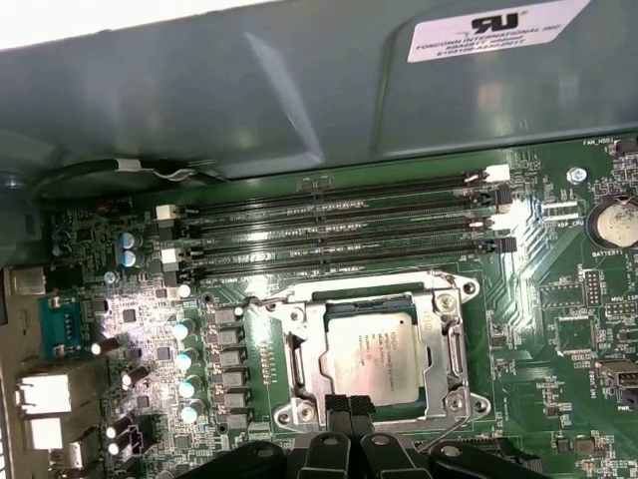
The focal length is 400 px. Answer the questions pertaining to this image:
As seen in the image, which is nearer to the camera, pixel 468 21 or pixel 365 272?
pixel 468 21

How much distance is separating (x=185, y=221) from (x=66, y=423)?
0.11m

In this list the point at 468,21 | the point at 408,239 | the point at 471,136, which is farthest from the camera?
the point at 408,239

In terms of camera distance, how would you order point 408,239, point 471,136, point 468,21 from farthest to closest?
1. point 408,239
2. point 471,136
3. point 468,21

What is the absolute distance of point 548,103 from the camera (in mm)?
125

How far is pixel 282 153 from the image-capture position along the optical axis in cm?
16.3

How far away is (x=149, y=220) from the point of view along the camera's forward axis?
0.20 meters

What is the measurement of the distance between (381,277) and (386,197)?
38 mm

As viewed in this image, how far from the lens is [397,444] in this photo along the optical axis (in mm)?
105

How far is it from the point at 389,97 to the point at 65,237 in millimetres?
182

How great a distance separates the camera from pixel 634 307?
0.576 feet

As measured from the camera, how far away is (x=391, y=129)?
5.41 inches

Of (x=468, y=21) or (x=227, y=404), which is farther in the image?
(x=227, y=404)

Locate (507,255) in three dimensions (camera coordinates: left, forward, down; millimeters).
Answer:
(-88, 181, 5)

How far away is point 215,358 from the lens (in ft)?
0.64

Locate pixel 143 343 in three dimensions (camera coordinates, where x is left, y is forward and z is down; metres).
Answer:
(0.089, 0.201, 0.050)

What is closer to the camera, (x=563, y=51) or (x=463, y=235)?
(x=563, y=51)

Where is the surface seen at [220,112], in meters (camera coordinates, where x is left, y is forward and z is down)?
(0.026, 0.107, -0.036)

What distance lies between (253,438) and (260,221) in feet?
0.35

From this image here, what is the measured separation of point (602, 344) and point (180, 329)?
196 millimetres

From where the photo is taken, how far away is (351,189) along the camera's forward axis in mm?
187

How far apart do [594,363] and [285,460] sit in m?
0.16

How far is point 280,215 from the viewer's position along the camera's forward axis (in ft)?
0.63
